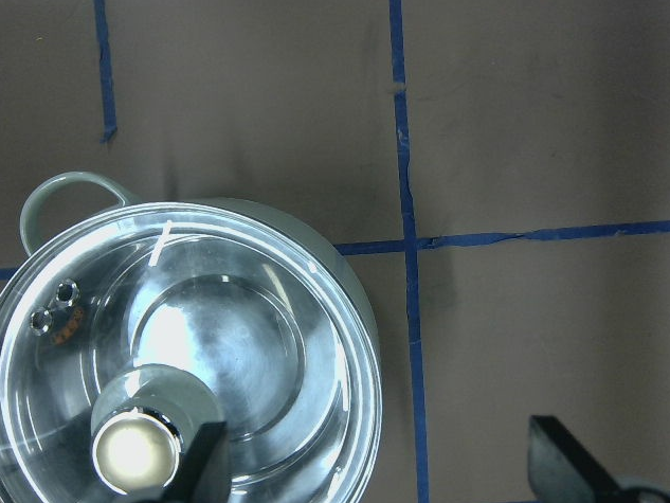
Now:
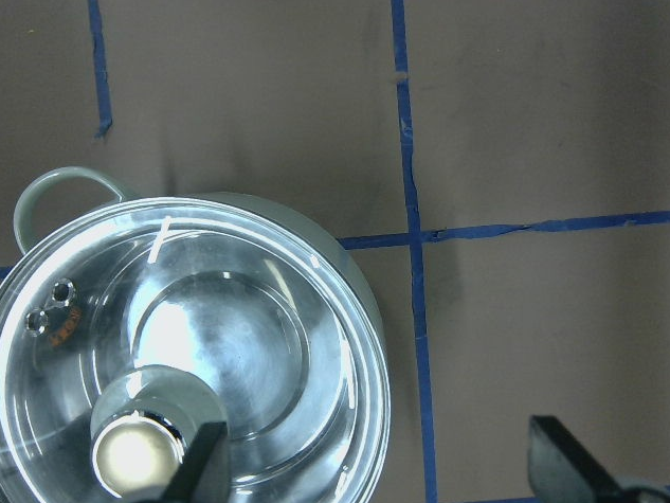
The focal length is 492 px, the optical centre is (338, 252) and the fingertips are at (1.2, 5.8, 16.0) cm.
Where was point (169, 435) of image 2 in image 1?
[167, 431]
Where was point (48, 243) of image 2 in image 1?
[52, 245]
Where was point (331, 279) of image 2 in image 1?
[327, 283]
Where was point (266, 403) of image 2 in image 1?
[262, 405]
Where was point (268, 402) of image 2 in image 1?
[264, 403]
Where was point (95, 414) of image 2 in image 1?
[95, 411]
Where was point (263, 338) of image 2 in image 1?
[260, 340]
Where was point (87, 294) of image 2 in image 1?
[89, 295]
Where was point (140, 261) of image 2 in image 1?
[141, 263]
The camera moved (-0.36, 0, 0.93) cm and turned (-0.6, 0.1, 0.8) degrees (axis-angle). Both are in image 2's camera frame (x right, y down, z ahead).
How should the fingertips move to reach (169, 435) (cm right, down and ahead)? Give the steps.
Match in image 1: (167, 431)
Lens distortion: small
With the camera's turn undone = (167, 431) rotated by (0.6, -0.1, -0.8) degrees = (169, 428)
Shift in y = 428 - 435 = -7 px, too small to triangulate
Depth by eye ≈ 22.3 cm
Right of the camera = (x - centre x) · depth / focal length = (169 - 338) · 22.3 / 492 = -7.7 cm
Down from the camera = (y - centre y) · depth / focal length = (435 - 252) · 22.3 / 492 = 8.3 cm
Offset = (right, down, depth) - fingertips = (-7.7, 8.3, 22.3) - (1.2, 5.8, 16.0) = (-8.9, 2.5, 6.3) cm
Between the fingers? no
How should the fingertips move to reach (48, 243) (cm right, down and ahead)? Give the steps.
Match in image 1: (52, 245)
Lens distortion: small
With the camera's turn undone = (52, 245) rotated by (0.6, -0.1, -0.8) degrees = (51, 244)
Shift in x = 51 - 48 = 3 px, too small to triangulate
Depth by eye ≈ 27.5 cm
Right of the camera = (x - centre x) · depth / focal length = (48 - 338) · 27.5 / 492 = -16.2 cm
Down from the camera = (y - centre y) · depth / focal length = (243 - 252) · 27.5 / 492 = -0.5 cm
Offset = (right, down, depth) - fingertips = (-16.2, -0.5, 27.5) - (1.2, 5.8, 16.0) = (-17.4, -6.3, 11.5) cm
Between the fingers? no
